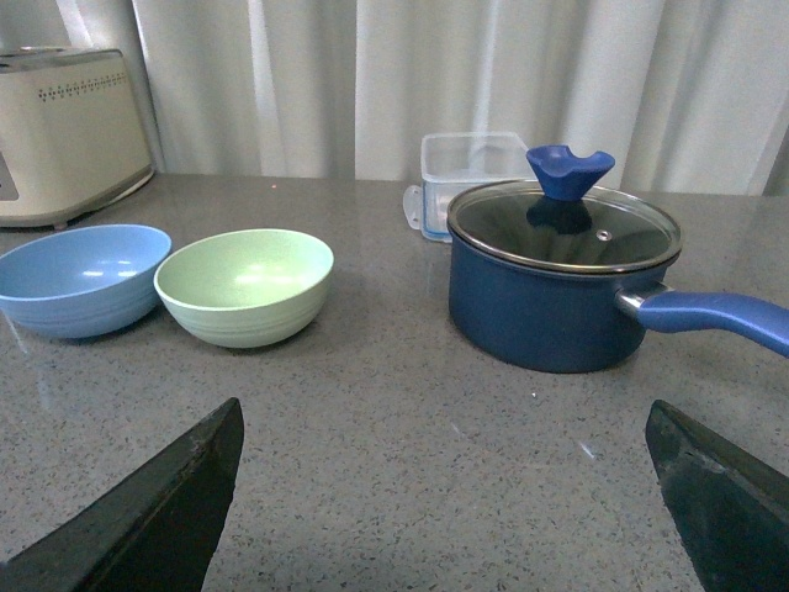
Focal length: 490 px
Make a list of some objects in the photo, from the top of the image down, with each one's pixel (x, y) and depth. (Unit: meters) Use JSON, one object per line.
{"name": "white curtain", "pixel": [684, 95], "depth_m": 0.668}
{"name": "beige toaster", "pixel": [73, 142], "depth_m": 0.577}
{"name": "clear plastic container", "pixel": [453, 164], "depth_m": 0.721}
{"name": "blue pot with lid", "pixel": [559, 271], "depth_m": 0.305}
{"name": "blue bowl", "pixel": [86, 281], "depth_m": 0.434}
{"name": "green bowl", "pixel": [252, 287], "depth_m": 0.431}

